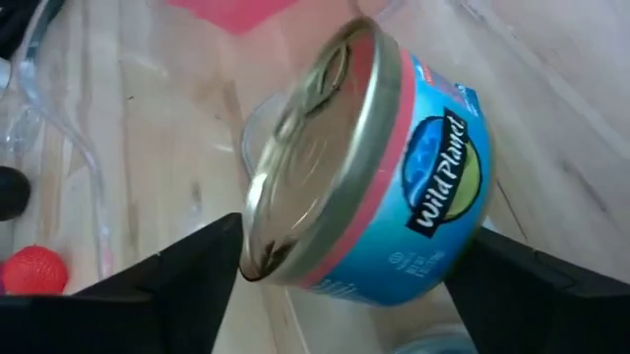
What is the depth value of the point at <409, 266>?
[A] 3.0 in
[B] 1.8 in
A
Range to the point at <262, 116>?
[A] 7.7 in
[B] 15.7 in
A
Which is the more faraway one, the point at <360, 148> or the point at <273, 44>?
[A] the point at <273, 44>
[B] the point at <360, 148>
A
How long would a straight line from the point at <474, 207> to the point at <547, 281> be?
[A] 0.1 in
[B] 0.8 in
[C] 0.2 in
[D] 0.4 in
B
